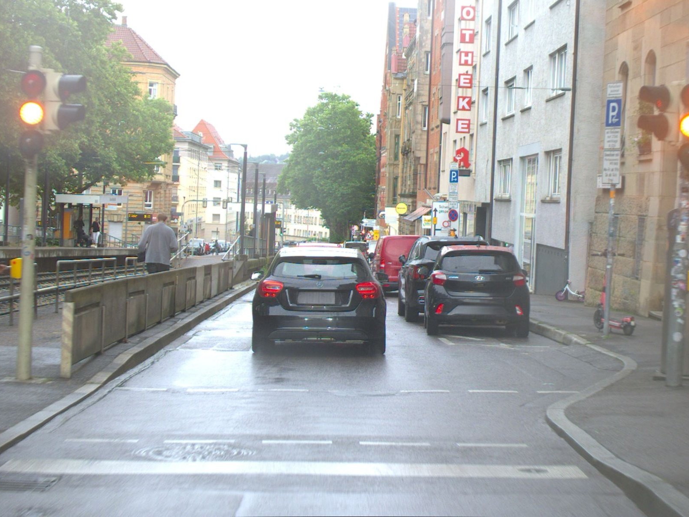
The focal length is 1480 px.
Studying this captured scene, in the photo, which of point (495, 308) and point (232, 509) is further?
point (495, 308)

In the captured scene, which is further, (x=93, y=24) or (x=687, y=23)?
(x=93, y=24)

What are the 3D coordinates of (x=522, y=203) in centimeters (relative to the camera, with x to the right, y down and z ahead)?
(596, -182, 4946)

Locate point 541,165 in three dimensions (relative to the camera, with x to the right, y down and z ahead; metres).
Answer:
(6.16, -2.88, 45.99)

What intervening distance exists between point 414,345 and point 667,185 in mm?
9628

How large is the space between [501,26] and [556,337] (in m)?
35.0

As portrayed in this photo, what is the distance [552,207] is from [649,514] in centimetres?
3497

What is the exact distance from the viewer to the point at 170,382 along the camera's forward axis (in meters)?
14.4

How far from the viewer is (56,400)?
40.6 ft

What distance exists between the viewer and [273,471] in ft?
29.1

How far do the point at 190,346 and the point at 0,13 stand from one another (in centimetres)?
3555

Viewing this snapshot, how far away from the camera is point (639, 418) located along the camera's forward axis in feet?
36.4

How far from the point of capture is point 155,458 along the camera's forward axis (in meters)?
9.22

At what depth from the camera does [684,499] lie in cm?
759

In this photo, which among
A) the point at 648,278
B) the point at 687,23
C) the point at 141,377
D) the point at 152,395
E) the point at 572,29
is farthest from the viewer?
the point at 572,29

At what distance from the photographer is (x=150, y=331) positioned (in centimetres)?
1943

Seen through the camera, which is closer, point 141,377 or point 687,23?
point 141,377

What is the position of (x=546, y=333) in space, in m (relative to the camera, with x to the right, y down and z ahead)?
(3.25, 1.20, 23.78)

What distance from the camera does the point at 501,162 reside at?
2126 inches

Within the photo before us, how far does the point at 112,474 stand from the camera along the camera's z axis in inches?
340

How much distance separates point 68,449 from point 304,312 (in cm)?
924

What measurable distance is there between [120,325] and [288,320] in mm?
2388

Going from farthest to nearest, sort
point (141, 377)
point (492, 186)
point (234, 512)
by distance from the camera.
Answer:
point (492, 186) → point (141, 377) → point (234, 512)
